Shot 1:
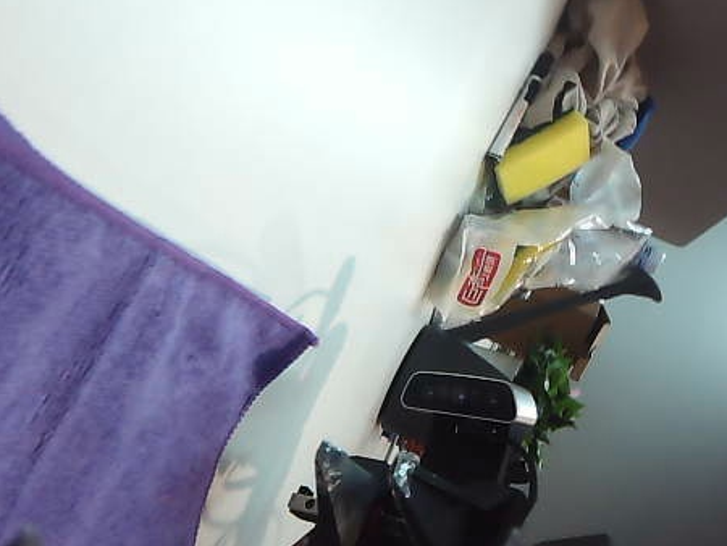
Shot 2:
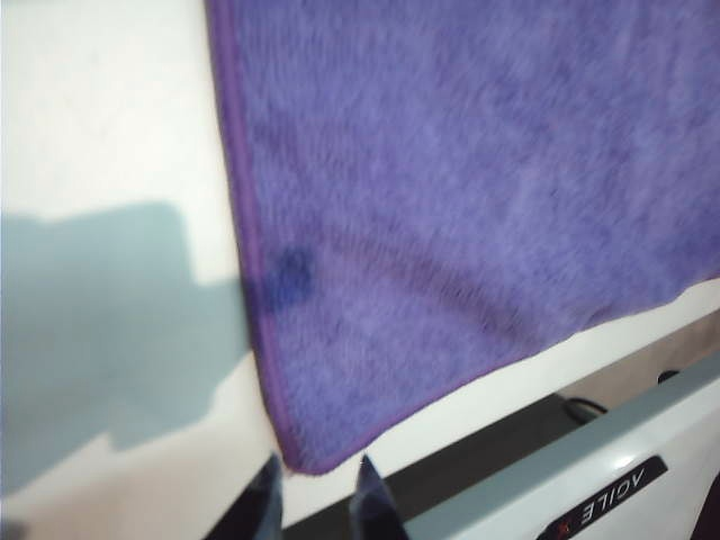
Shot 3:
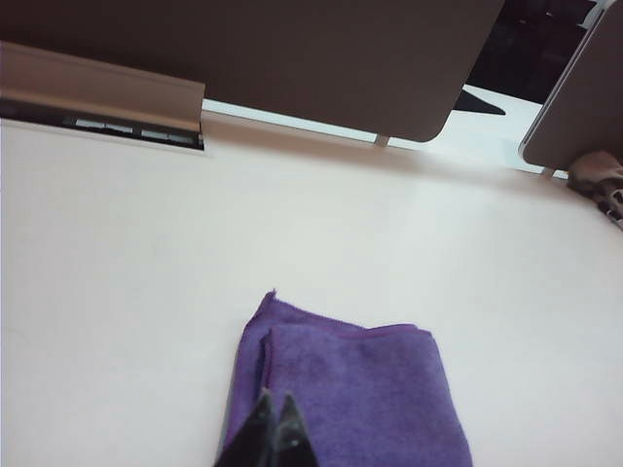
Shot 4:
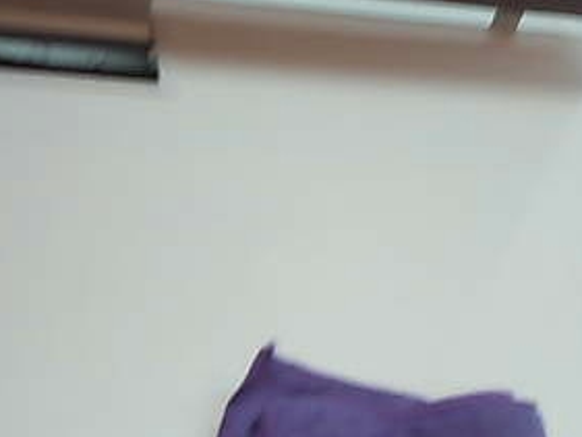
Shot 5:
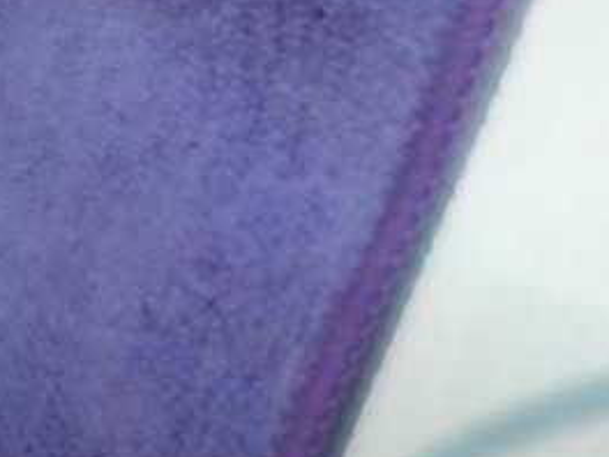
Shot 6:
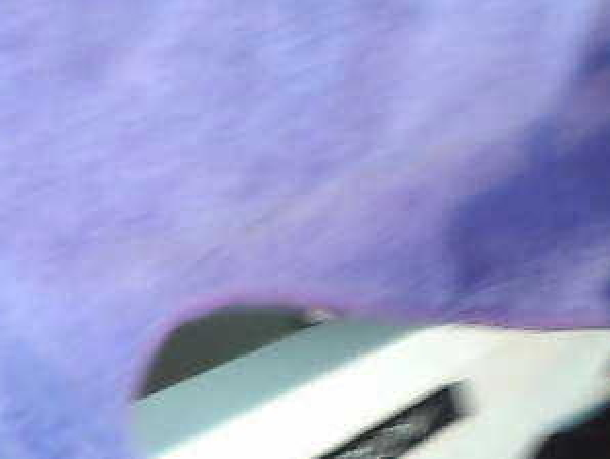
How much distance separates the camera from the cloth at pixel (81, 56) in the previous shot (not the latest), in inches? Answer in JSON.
{"answer_in": 5.8}
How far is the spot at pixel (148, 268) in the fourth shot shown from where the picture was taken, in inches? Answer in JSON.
{"answer_in": 20.5}
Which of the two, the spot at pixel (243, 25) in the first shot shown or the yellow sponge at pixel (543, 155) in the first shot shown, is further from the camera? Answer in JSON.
{"answer": "yellow sponge at pixel (543, 155) in the first shot shown"}
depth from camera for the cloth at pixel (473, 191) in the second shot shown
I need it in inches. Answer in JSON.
{"answer_in": 6.5}
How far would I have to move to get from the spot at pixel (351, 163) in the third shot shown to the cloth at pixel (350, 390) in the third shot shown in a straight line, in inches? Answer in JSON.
{"answer_in": 16.8}
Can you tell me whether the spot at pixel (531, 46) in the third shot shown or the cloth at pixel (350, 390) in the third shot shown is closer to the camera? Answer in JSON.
{"answer": "cloth at pixel (350, 390) in the third shot shown"}
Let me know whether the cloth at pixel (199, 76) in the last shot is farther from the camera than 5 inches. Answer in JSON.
{"answer": true}
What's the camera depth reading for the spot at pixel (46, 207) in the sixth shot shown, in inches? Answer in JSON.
{"answer_in": 6.6}
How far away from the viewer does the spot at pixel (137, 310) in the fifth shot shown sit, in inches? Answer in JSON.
{"answer_in": 5.6}
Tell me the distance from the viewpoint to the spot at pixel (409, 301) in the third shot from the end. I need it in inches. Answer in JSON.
{"answer_in": 21.1}
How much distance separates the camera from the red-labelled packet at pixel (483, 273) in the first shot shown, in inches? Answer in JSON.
{"answer_in": 30.8}
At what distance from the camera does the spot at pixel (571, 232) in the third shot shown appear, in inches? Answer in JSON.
{"answer_in": 28.1}
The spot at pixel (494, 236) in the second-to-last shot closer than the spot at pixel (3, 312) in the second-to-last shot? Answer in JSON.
{"answer": true}
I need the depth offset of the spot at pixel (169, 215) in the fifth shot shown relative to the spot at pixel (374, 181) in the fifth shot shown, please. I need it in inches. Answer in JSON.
{"answer_in": 0.8}
